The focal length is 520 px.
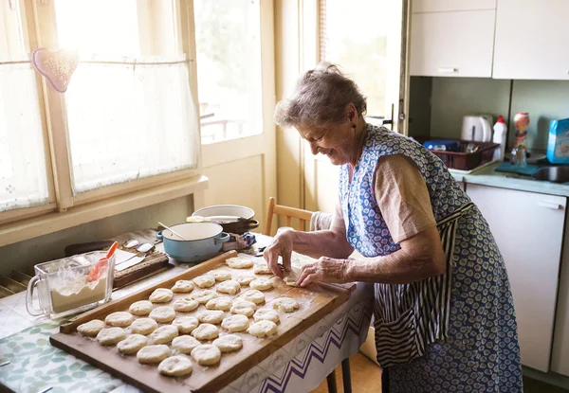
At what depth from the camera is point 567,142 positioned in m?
2.54

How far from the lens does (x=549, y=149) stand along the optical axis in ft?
8.46

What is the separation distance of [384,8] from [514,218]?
1.26 metres

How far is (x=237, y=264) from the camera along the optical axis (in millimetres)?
1686

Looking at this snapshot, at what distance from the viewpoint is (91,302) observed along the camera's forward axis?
57.0 inches

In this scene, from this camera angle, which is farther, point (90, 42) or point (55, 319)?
point (90, 42)

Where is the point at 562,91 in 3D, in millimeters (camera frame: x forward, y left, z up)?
(2656, -1408, 533)

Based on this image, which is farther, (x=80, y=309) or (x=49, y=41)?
(x=49, y=41)

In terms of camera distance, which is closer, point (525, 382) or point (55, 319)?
point (55, 319)

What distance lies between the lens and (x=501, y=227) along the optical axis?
8.16 ft

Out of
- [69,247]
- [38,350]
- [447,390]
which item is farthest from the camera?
[69,247]

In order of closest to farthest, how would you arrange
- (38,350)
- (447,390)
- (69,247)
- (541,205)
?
1. (38,350)
2. (447,390)
3. (69,247)
4. (541,205)

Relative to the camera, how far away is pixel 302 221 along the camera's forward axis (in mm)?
2207

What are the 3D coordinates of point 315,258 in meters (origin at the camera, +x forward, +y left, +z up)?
(1.77, -0.10, -0.21)

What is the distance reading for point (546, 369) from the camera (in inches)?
96.7

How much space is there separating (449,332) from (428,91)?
1.96 meters

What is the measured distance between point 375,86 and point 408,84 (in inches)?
9.1

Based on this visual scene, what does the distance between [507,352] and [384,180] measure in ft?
2.20

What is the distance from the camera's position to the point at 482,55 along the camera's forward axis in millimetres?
2566

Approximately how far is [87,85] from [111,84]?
10 cm

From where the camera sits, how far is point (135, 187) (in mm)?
2074

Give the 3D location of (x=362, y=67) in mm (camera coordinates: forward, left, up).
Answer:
(2914, -434, 716)

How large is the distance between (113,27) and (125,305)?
3.99ft
